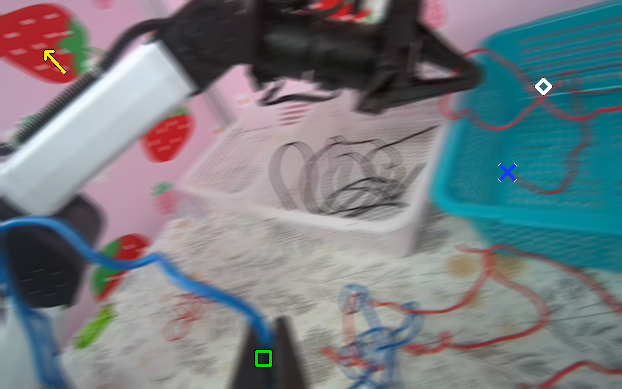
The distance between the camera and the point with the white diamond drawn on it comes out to 50.1 cm.
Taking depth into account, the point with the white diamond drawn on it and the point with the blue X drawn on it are 16.7 cm apart.
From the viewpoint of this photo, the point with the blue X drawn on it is 44.2 cm away.
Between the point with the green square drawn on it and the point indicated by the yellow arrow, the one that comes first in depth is the point with the green square drawn on it.
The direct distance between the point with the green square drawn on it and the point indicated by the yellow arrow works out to 85.5 cm.
